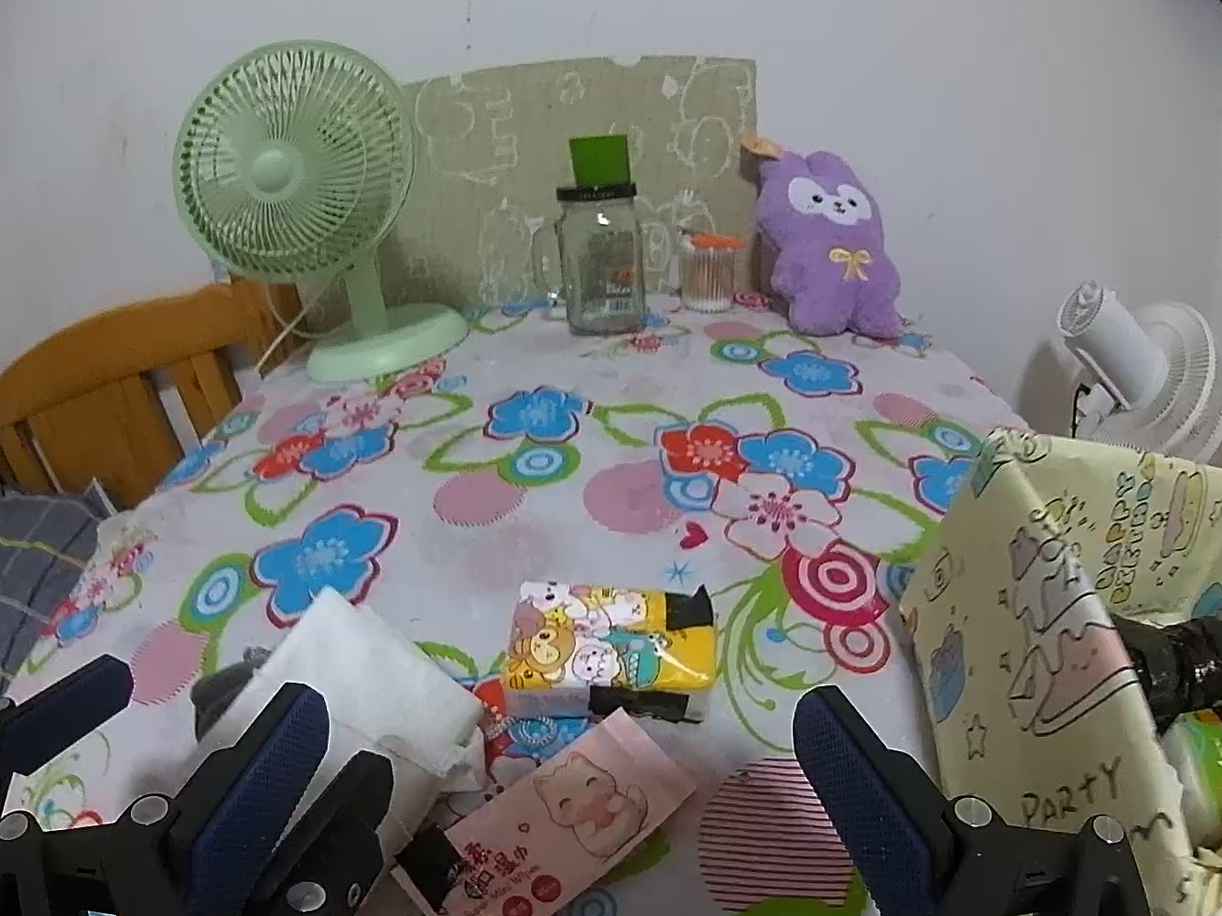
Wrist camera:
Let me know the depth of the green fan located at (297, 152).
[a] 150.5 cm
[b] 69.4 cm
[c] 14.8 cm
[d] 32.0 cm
d
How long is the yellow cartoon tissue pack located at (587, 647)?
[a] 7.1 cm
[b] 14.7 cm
a
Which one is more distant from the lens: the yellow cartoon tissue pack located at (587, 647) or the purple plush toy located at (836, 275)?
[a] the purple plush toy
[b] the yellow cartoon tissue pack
a
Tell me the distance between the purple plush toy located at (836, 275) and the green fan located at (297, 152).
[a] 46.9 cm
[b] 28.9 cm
a
